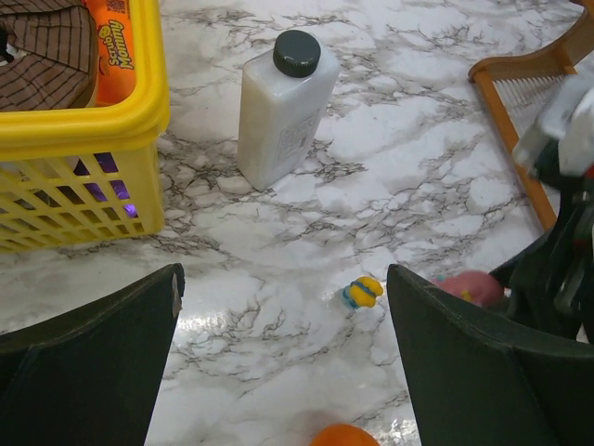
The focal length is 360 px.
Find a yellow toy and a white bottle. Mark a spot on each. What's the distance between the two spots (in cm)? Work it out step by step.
Yellow toy: at (362, 293), depth ≈ 35.5 cm
White bottle: at (288, 84), depth ≈ 27.8 cm
Difference across the image ≈ 18.7 cm
Depth difference = 35.5 - 27.8 = 7.7 cm
Total distance = √(difference across the image² + depth difference²) = √(18.7² + 7.7²) = 20.2 cm
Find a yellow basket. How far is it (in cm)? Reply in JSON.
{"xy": [52, 206], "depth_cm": 25.6}
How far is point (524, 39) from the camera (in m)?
0.611
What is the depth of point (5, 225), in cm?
26.8
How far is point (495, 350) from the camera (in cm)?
6.8
